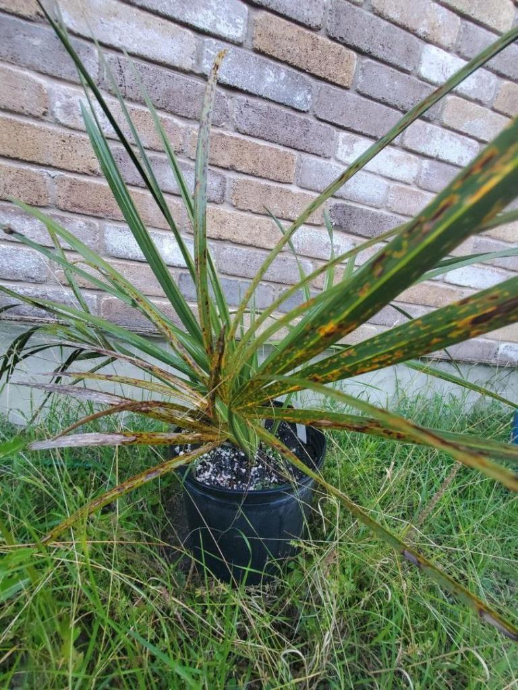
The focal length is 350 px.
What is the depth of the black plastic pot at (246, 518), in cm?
60.3
